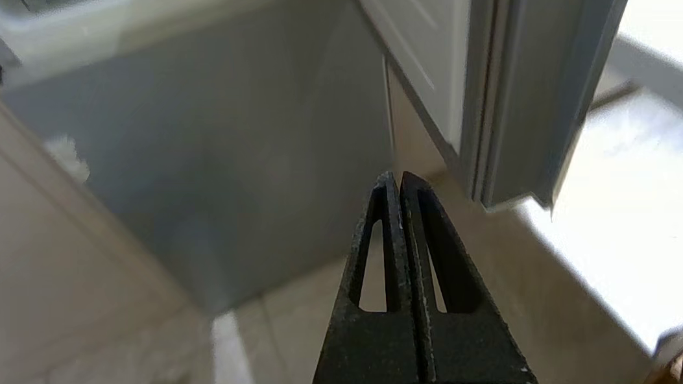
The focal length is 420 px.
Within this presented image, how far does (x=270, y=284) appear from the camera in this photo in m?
1.25

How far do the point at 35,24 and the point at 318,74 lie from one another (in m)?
0.47

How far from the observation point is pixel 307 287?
4.184 ft

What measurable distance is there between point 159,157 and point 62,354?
74.9 centimetres

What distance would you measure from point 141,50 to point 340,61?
0.37m

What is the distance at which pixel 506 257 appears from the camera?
123.4 cm

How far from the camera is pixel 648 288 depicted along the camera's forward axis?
1.09m

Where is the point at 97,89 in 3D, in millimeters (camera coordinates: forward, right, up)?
(701, -396, 167)

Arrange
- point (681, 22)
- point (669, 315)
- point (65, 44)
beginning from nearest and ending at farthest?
1. point (681, 22)
2. point (65, 44)
3. point (669, 315)

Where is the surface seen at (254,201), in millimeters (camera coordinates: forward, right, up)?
(1010, -206, -23)

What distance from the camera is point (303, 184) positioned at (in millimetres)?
1051

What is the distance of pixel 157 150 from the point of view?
32.14 inches

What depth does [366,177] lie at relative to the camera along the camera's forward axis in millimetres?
1133

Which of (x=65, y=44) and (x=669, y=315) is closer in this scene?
(x=65, y=44)

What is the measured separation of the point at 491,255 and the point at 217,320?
846 millimetres

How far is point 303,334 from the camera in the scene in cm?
118.2

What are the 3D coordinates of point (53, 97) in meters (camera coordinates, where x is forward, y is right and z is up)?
(0.680, -0.453, 0.148)

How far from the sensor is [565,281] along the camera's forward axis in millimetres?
1152

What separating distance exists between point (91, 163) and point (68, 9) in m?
0.26

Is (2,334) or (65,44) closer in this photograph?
(65,44)

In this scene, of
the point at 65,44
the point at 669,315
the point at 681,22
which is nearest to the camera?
the point at 681,22

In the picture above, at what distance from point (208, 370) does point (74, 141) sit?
72.4 centimetres

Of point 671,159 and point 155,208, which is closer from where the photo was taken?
point 155,208
